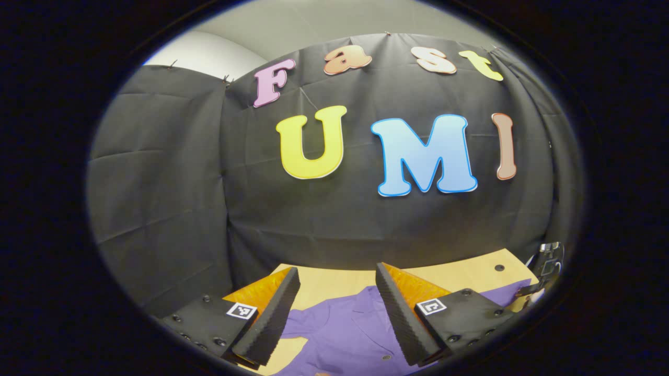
What's the z-distance of the spot at (312, 163) from the camera (cm)? Digits only. -> 36.6
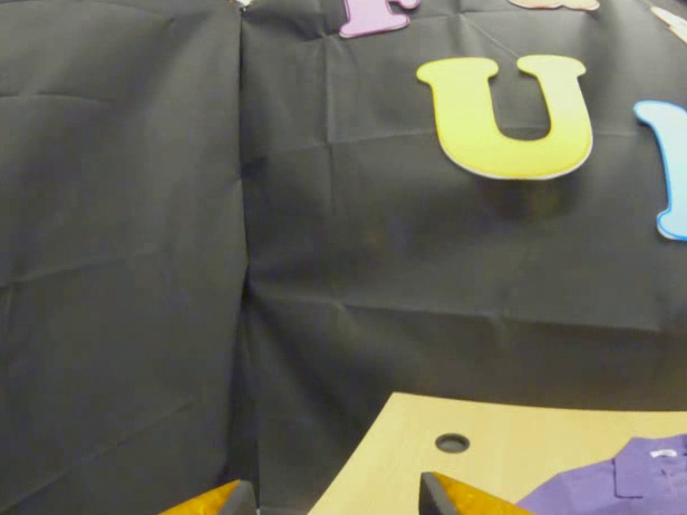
What's the z-distance of the spot at (195, 263) from the camera (cm)? Digits only. -> 40.8
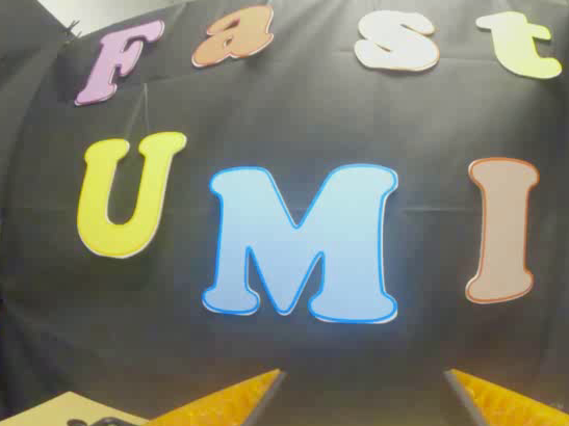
What's the z-distance of the spot at (183, 112) from the camera (cm)? Digits only. -> 36.6
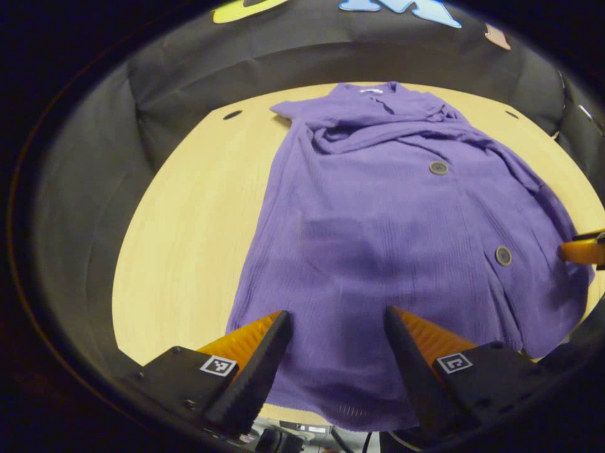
What's the z-distance of the spot at (415, 305) from the camera (cm)? Digits only. -> 13.0
